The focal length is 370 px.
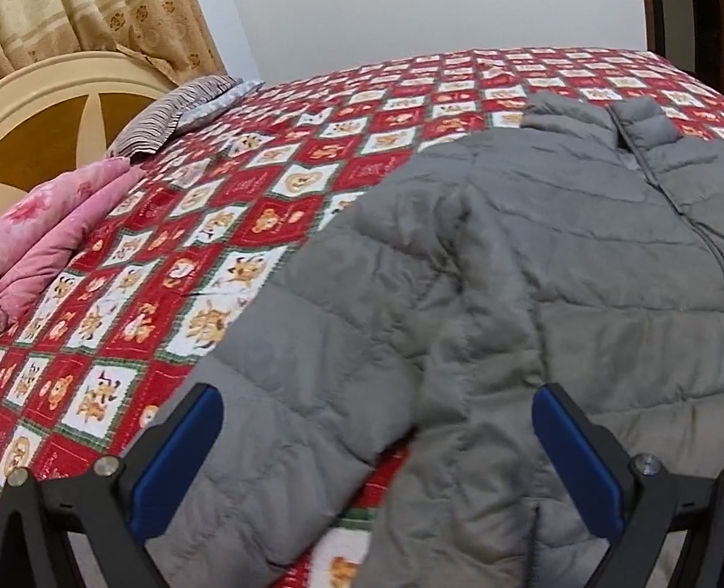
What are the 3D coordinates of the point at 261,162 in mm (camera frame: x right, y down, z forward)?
(-155, -202, 531)

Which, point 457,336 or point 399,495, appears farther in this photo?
point 457,336

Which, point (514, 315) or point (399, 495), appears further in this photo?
point (514, 315)

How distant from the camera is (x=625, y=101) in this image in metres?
0.294

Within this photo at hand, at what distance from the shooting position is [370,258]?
0.818ft

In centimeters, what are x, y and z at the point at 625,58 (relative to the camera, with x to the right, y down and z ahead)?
(72.3, -64.7, 67.2)

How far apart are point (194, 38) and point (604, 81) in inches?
67.04

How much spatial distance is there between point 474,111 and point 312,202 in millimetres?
282

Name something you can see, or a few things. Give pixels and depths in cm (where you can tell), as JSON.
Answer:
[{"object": "striped pillow", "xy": [174, 111], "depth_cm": 101.9}, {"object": "folded pink blanket", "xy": [41, 256]}, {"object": "grey quilted puffer jacket", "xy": [597, 280], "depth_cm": 16.5}]

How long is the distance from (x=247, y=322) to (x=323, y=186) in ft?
0.781

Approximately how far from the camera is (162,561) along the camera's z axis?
4.84 inches

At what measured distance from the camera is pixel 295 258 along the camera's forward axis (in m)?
0.280

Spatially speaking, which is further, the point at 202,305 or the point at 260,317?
the point at 202,305

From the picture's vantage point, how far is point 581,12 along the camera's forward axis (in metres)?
1.291

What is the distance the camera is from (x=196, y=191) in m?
0.531

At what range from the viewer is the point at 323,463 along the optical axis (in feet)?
0.536

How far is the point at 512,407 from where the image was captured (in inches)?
5.37

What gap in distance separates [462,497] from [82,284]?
0.547m
